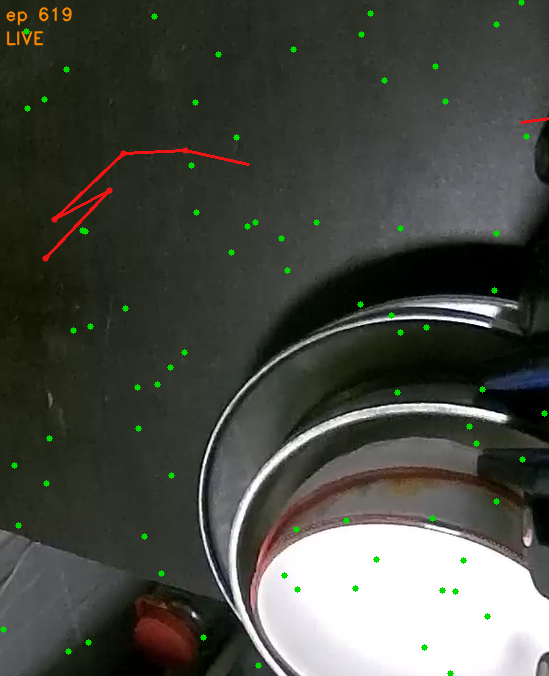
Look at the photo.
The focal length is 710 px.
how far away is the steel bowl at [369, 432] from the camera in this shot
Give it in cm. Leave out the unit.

16

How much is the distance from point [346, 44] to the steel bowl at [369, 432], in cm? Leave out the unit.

12

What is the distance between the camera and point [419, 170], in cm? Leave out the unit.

21

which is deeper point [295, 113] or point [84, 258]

point [84, 258]

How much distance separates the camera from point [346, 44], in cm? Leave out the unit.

20

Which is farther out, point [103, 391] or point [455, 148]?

point [103, 391]

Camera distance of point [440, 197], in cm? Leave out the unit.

21

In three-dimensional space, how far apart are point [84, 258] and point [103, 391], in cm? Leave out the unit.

6

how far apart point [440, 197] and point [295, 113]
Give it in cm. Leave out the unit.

5

